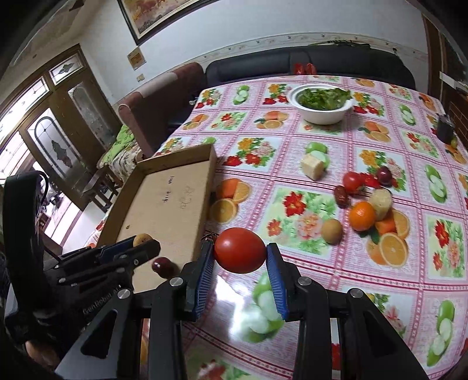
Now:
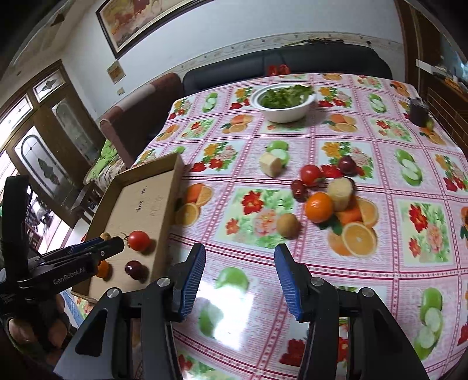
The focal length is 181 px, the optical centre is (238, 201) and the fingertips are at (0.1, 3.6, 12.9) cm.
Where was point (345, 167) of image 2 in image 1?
[383, 178]
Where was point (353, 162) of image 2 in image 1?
[390, 173]
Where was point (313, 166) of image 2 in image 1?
[354, 173]
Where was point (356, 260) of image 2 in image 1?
[390, 269]
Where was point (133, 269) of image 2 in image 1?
[161, 266]
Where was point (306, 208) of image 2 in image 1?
[349, 215]
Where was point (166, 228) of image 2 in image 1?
[202, 224]
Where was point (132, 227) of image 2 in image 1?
[159, 219]
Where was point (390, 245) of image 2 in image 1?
[418, 258]
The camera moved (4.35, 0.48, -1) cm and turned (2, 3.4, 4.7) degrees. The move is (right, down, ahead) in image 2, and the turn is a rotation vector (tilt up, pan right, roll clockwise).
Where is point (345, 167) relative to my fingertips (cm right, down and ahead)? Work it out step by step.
Match in image 1: (383, 178)
Lens distortion: too large to triangulate
Depth by eye ≈ 22.5 cm
Right of the camera ≈ 15.5 cm
Down from the camera ≈ -4.9 cm
Offset = (right, down, depth) − fingertips = (15.5, -4.9, 22.5) − (0.1, 3.6, 12.9) = (15.4, -8.5, 9.6) cm
Is that point where the fingertips would close? no
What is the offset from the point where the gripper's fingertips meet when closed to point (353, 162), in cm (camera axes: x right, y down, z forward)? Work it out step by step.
Match in image 1: (390, 173)
Lens distortion: too large to triangulate
Depth by eye ≈ 22.0 cm
Right of the camera ≈ 16.8 cm
Down from the camera ≈ -5.7 cm
Offset = (right, down, depth) − fingertips = (16.8, -5.7, 22.0) − (0.1, 3.6, 12.9) = (16.7, -9.3, 9.1) cm
Is that point where the fingertips would close? no
